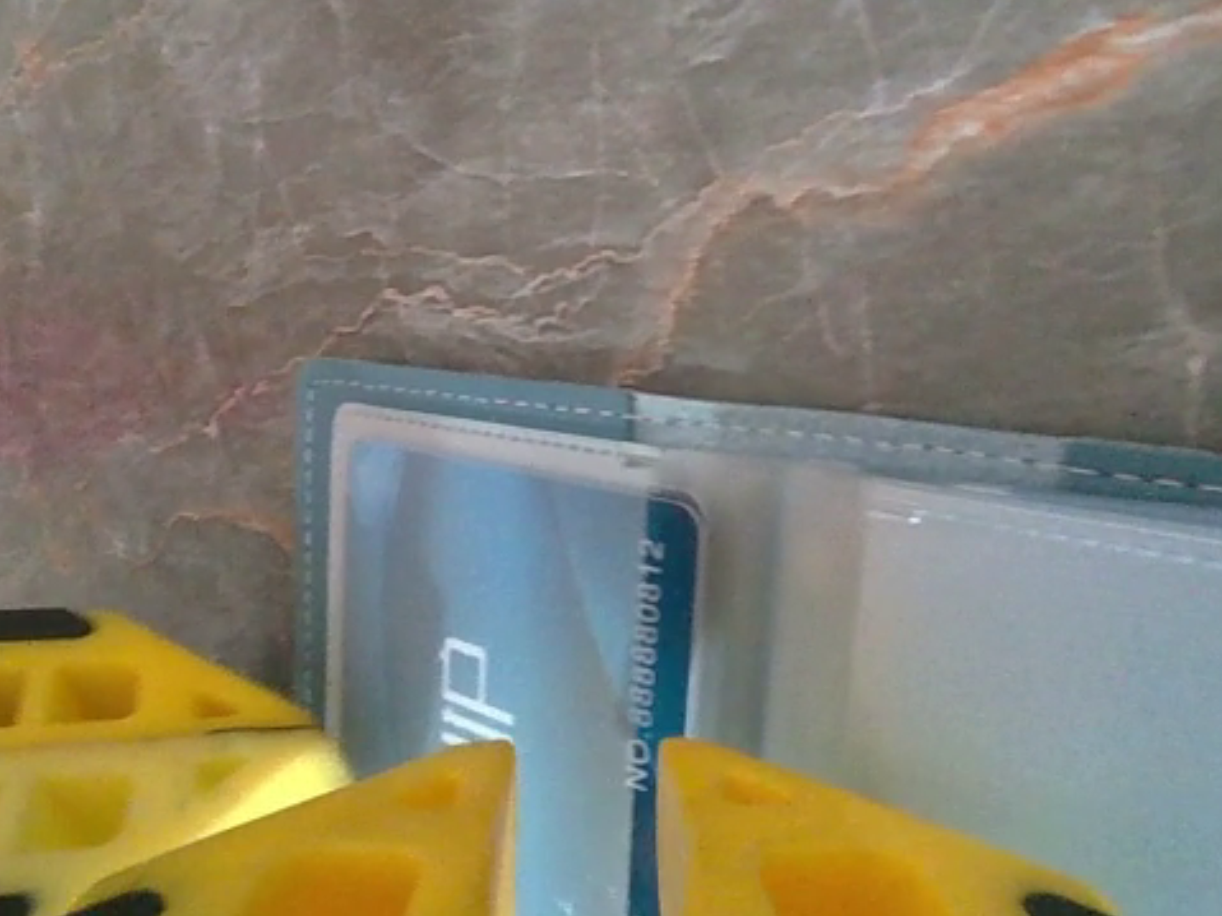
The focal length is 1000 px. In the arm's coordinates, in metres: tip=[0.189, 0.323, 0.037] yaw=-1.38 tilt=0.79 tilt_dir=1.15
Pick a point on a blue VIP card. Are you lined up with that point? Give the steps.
Blue VIP card: at (511, 600)
Where the gripper would land if it went straight down: (678, 744)
Error right in the image ~ -0.023 m
Error up in the image ~ 0.012 m
Image right, in the arm's axes = (cos(yaw), sin(yaw)) = (cos(-1.38), sin(-1.38)) = (0.190, -0.982)
Image up, in the arm's axes = (-sin(yaw), cos(yaw)) = (0.982, 0.190)
Move = error right * image right + error up * image up = -0.023 * (0.190, -0.982) + 0.012 * (0.982, 0.190) = (0.007, 0.025) m
Target = tip + move = (0.189, 0.323) + (0.007, 0.025) = (0.196, 0.348) m
Length of the move = sqrt(0.007**2 + 0.025**2) = 0.026 m
Lined up (within 0.02 m)? 0.026 >= 0.02, so no
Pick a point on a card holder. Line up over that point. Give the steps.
Card holder: at (1100, 657)
Where the gripper would land if it went straight down: (678, 744)
Error right in the image ~ 0.040 m
Error up in the image ~ 0.016 m
Image right, in the arm's axes = (cos(yaw), sin(yaw)) = (cos(-1.38), sin(-1.38)) = (0.190, -0.982)
Image up, in the arm's axes = (-sin(yaw), cos(yaw)) = (0.982, 0.190)
Move = error right * image right + error up * image up = 0.040 * (0.190, -0.982) + 0.016 * (0.982, 0.190) = (0.023, -0.036) m
Target = tip + move = (0.189, 0.323) + (0.023, -0.036) = (0.212, 0.287) m
Length of the move = sqrt(0.023**2 + (-0.036)**2) = 0.043 m
Already lined up (within 0.02 m)? 0.043 >= 0.02, so no
